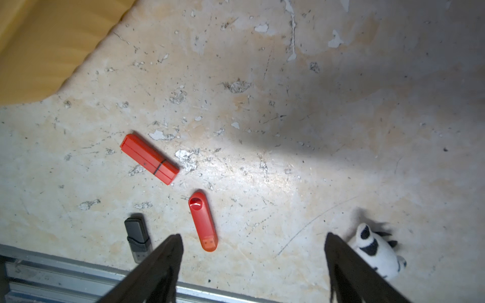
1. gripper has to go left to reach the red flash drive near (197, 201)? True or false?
true
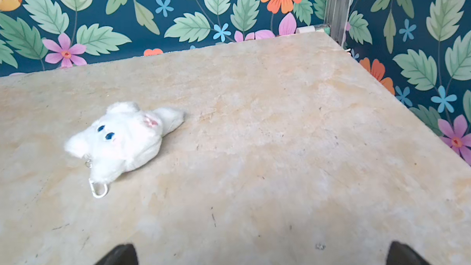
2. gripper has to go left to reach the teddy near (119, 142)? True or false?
true
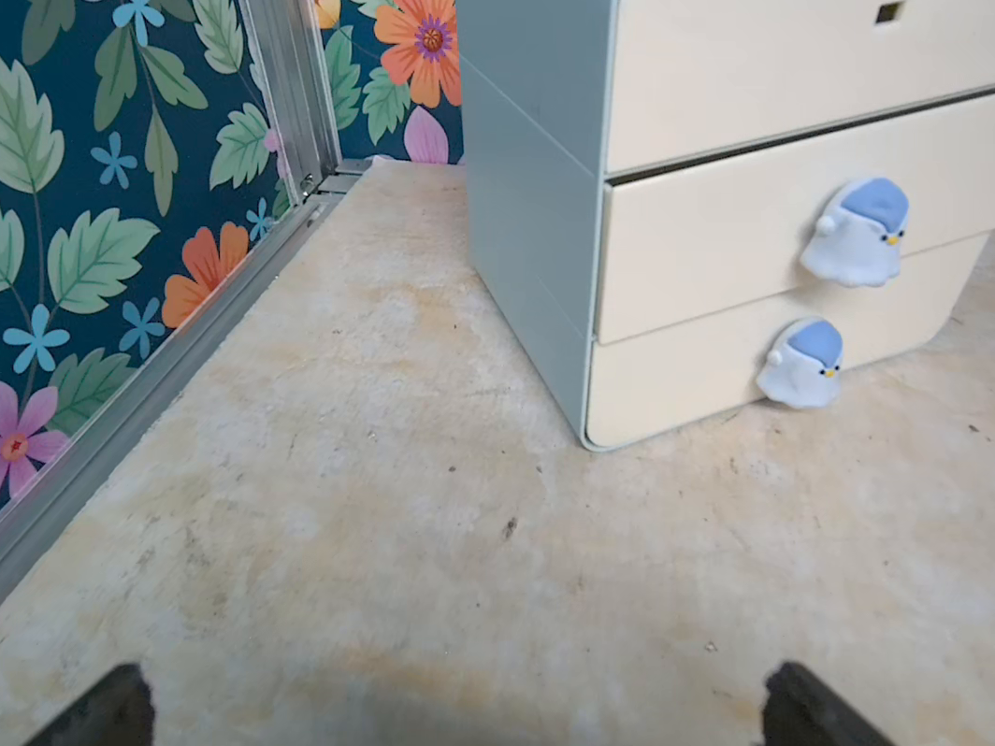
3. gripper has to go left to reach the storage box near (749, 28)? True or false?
false
